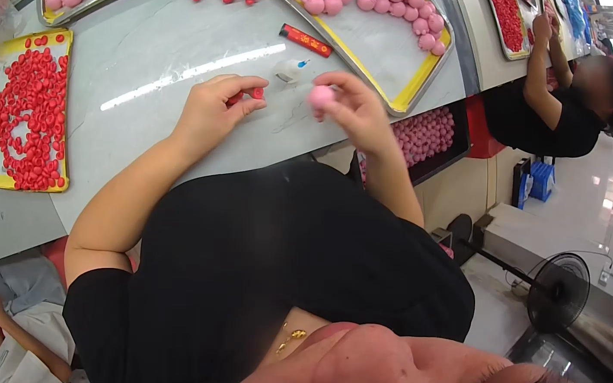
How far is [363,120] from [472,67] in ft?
1.38

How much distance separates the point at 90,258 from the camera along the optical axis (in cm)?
23.6

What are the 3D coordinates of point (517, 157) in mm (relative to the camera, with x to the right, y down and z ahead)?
(2122, -256, 1989)

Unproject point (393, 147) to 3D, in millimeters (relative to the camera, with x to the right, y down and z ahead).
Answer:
(117, -56, 335)

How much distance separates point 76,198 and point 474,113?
4.574ft

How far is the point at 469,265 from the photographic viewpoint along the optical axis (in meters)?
1.93

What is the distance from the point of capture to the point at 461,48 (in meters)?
0.45

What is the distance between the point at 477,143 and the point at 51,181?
144.4 centimetres

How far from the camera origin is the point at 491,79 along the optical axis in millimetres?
513

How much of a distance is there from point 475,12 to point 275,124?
59.7 cm

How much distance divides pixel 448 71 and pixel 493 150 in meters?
0.90

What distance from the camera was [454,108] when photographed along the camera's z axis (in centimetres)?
96.9

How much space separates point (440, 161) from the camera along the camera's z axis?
1.01 m

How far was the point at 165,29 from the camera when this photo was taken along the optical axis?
26.9 cm

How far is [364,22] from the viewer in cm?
35.4

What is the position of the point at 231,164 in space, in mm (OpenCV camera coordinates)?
(-103, -37, 354)

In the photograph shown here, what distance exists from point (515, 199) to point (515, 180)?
24.6 cm

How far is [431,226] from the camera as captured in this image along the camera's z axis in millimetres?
1861
